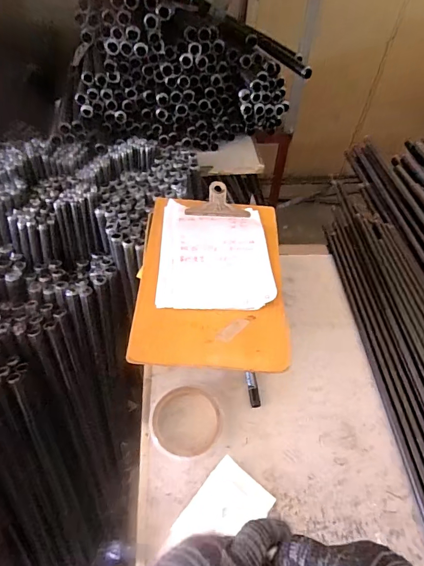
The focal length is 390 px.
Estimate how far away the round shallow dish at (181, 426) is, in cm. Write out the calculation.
Endpoints: (185, 386), (185, 457)
Physical span ≈ 9.4 cm
Span in the image = 457 - 386 = 71 px
Distance from the camera = focal length · physical span / span in the image = 390 · 9.4 / 71 = 51.6 cm
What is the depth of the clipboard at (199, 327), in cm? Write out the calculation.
Endpoints: (164, 198), (164, 366)
Physical span ≈ 23.5 cm
Span in the image = 366 - 198 = 168 px
Distance from the camera = focal length · physical span / span in the image = 390 · 23.5 / 168 = 54.6 cm
